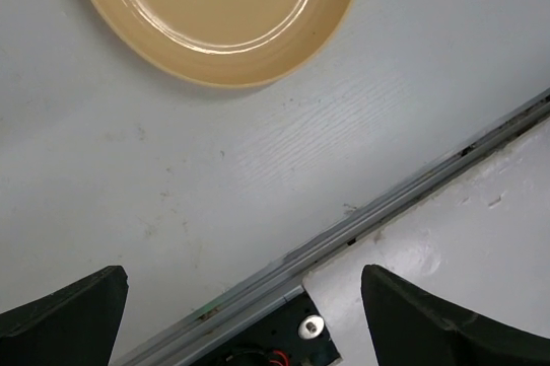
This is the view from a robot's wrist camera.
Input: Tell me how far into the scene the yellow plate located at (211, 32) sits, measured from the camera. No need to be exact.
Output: about 27 cm
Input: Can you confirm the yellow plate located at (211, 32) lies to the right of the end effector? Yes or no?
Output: no
